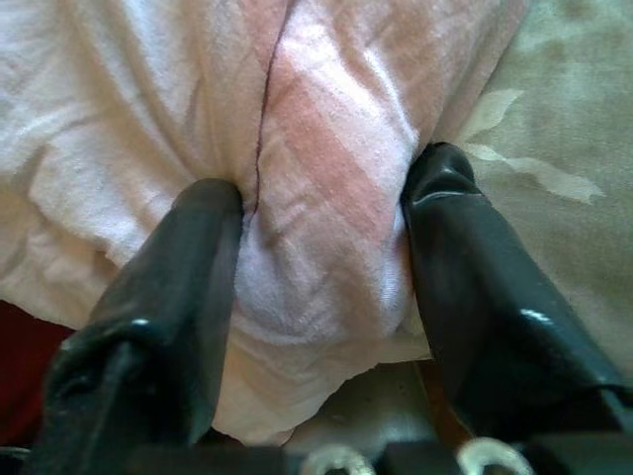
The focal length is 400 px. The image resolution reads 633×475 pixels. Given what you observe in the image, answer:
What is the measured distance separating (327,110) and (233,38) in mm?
23

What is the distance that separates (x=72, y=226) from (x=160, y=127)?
0.034 m

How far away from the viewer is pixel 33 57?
0.095m

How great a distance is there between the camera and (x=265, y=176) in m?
0.084

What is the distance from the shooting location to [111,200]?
9.8 cm

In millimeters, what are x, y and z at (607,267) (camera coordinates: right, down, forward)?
(63, 7, 83)

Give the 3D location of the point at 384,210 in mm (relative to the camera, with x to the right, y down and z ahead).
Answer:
(14, -5, 77)

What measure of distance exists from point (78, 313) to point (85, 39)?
8.1cm

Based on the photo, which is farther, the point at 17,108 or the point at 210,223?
the point at 17,108

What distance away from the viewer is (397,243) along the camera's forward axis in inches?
3.21

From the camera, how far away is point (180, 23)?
0.083 m

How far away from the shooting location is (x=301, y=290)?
8.4 cm

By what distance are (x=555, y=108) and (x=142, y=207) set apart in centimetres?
10.1

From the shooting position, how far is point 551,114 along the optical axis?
0.091 meters

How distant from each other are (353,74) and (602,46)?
0.062 m

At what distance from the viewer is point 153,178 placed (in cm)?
9.7

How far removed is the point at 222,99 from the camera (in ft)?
0.274

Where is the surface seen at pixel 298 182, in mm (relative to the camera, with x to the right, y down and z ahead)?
(-3, -11, 81)
